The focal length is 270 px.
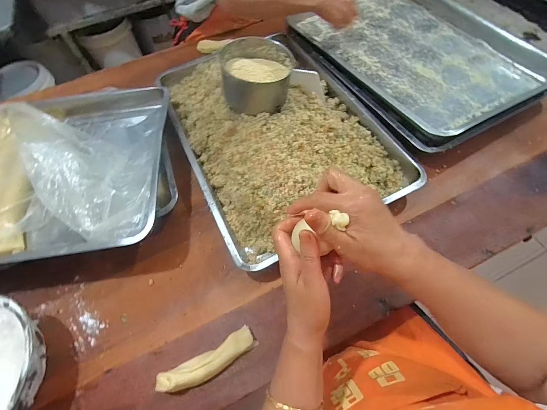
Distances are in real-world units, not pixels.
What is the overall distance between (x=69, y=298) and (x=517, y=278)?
1.695m

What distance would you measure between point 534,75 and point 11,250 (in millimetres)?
1135

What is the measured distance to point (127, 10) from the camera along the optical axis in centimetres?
141.5

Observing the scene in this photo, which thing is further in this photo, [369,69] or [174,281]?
[369,69]

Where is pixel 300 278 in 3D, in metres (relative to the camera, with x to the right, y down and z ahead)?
(0.029, 0.079, 0.295)

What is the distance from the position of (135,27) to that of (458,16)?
1.694 meters

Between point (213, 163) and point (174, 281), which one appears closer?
point (174, 281)

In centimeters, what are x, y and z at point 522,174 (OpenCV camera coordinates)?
(50.4, -6.2, 55.8)

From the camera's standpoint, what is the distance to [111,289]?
50.6 cm

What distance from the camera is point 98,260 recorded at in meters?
0.528

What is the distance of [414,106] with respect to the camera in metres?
0.604

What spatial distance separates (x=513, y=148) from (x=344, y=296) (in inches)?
19.37

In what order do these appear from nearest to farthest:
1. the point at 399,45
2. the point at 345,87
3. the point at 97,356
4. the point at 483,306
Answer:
the point at 483,306
the point at 97,356
the point at 345,87
the point at 399,45

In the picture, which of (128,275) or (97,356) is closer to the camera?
(97,356)

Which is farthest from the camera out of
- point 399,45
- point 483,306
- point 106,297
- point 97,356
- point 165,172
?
point 399,45

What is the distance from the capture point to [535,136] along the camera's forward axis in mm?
596

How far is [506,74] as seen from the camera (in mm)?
639

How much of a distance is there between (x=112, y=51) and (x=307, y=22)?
1.294 metres

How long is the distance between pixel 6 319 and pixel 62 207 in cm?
18.8

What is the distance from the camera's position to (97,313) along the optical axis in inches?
19.20

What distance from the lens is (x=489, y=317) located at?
28.4cm

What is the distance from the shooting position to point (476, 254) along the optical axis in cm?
47.7

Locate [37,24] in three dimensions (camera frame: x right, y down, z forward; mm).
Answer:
(-1082, -827, 1258)
